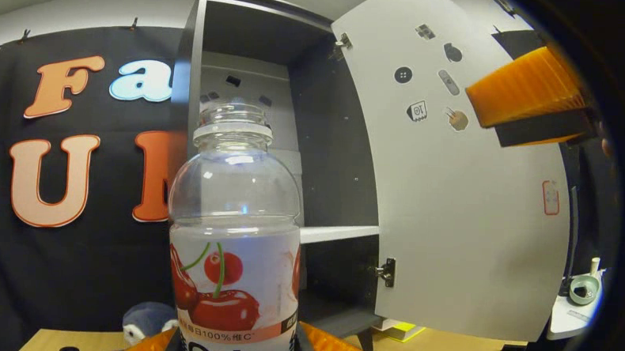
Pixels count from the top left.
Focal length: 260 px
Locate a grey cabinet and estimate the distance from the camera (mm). (285, 84), 838 millimetres
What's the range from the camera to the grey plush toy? 261 millimetres
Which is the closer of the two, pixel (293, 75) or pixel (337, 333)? pixel (337, 333)
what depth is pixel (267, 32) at 621 millimetres
